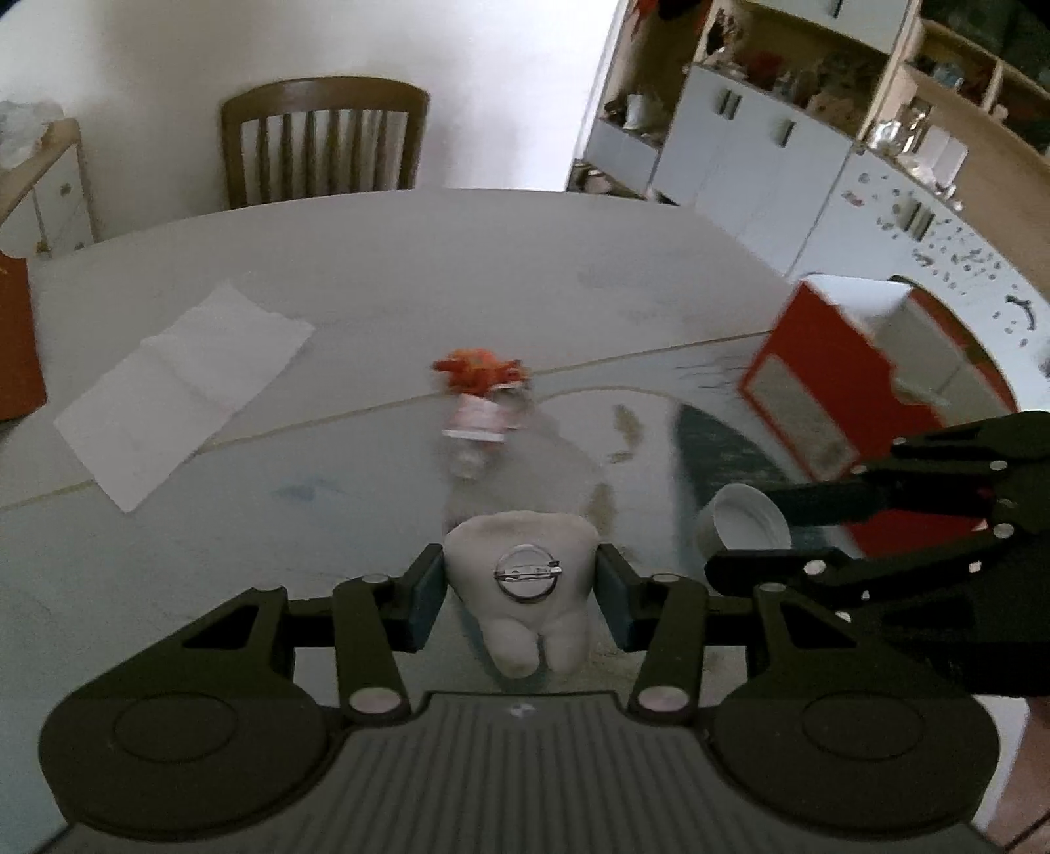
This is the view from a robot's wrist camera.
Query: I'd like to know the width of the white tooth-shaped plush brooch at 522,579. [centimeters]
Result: 4.2 cm
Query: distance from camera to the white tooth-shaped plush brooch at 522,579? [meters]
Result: 0.142 m
